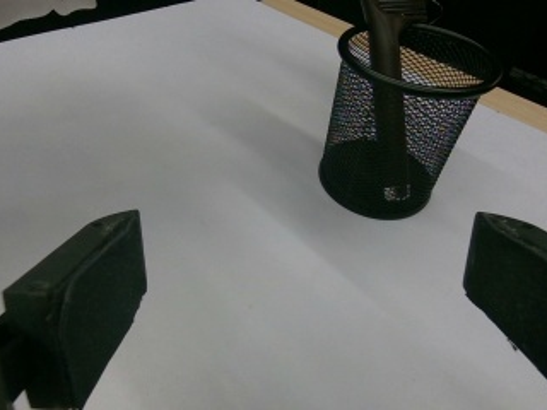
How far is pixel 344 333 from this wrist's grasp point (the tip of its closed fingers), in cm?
10.6

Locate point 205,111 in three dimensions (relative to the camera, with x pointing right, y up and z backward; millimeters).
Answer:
(-59, 82, -326)

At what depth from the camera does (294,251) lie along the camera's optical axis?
0.748 feet

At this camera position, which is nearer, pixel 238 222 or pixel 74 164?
pixel 238 222

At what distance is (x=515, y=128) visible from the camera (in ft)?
1.113

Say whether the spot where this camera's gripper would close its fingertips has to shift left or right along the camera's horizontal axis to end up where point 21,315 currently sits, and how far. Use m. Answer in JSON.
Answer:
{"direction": "left", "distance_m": 0.047}

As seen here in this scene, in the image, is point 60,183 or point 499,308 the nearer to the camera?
point 499,308

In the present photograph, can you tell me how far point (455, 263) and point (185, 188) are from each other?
0.182m

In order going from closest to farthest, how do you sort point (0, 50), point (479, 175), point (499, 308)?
point (499, 308) < point (479, 175) < point (0, 50)

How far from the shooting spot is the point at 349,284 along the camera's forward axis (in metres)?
0.214

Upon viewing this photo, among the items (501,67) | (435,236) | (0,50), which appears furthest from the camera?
(0,50)

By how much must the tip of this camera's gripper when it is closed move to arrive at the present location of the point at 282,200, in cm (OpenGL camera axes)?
(-0.2, 0.9, -14.5)

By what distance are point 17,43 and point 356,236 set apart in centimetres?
40.6

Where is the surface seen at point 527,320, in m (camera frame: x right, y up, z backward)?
(0.051, -0.023, -0.074)

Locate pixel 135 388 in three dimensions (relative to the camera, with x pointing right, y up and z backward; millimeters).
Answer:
(-63, -84, -169)

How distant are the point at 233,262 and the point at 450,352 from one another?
12.5 centimetres

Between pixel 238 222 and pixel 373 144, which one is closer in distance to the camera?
pixel 373 144

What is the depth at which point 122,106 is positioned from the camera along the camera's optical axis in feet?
1.061

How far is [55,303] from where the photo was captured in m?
0.057

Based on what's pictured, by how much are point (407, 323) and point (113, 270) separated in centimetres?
17.0

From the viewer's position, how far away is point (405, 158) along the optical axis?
21.6cm

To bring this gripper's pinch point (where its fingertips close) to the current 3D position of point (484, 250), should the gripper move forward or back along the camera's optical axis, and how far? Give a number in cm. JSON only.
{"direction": "back", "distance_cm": 2.7}

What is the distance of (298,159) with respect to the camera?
289 millimetres

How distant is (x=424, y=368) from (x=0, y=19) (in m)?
0.262

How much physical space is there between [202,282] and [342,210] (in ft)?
0.346

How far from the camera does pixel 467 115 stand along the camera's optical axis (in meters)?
0.207

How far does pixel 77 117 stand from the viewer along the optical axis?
0.309 m
